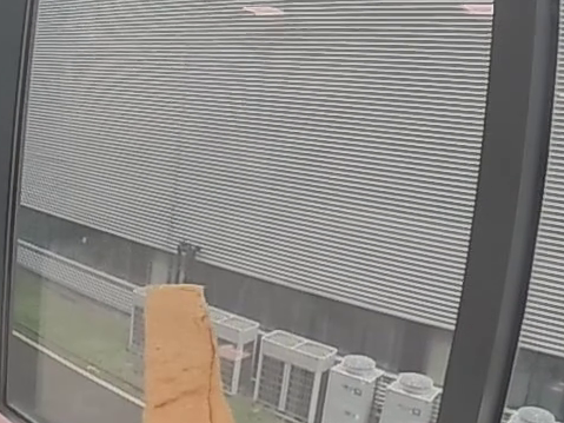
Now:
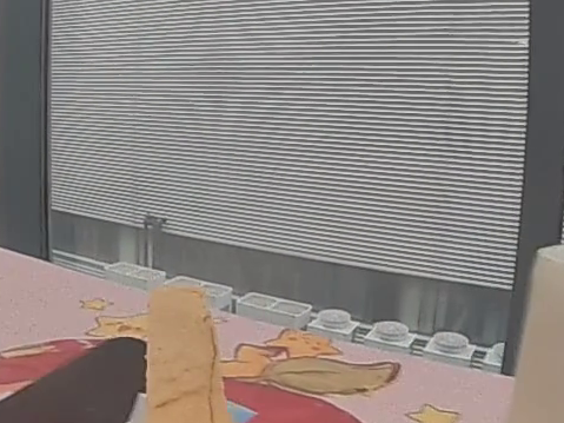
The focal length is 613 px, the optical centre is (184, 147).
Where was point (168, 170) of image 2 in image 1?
[120, 223]
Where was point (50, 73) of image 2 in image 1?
[24, 108]
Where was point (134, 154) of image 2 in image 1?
[91, 202]
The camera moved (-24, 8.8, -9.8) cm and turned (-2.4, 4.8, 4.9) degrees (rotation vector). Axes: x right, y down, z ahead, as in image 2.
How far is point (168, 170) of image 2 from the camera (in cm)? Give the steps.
Same point in image 1: (120, 223)
Lens distortion: small
Corrected for the turn = (120, 223) rotated by (2.4, -4.8, -4.9) degrees = (74, 205)
Disparity in x = 74 − 168 = -94 px
Pixels from centre = 74 − 184 = -110 px
Depth = (focal length × move right − pixels from centre × move ahead) / disparity = (613 × (-24) − (-110) × (-9.8)) / (-94) = (-14712 − 1078) / (-94) = -15790 / (-94) = 168.0 cm
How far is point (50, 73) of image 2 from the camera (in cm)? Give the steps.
Same point in image 1: (24, 108)
Lens distortion: small
Corrected for the turn = (24, 108) rotated by (2.4, -4.8, -4.9) degrees = (-37, 97)
Disparity in x = -37 − 50 = -87 px
Pixels from centre = -37 − 184 = -221 px
Depth = (focal length × move right − pixels from centre × move ahead) / disparity = (613 × (-24) − (-221) × (-9.8)) / (-87) = (-14712 − 2165.8) / (-87) = -16877.8 / (-87) = 194.0 cm
